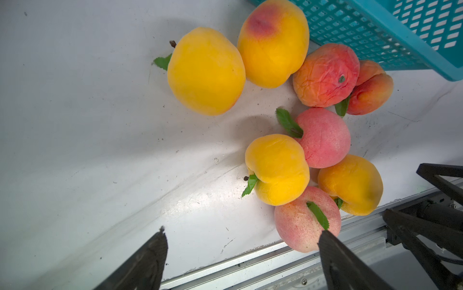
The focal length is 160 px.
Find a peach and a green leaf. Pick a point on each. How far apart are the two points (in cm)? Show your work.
Peach: pixel (299, 228), depth ≈ 18.2 cm
Green leaf: pixel (287, 122), depth ≈ 22.4 cm
Difference in the image plane ≈ 11.7 cm
Depth difference = 22.4 − 18.2 = 4.2 cm
Distance = √(difference in the image plane² + depth difference²) = √(11.7² + 4.2²) = 12.4 cm
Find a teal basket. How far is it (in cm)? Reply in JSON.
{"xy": [407, 34], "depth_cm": 14.9}
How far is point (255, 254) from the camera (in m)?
0.249
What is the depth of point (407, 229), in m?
0.161
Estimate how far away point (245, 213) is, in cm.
23.7
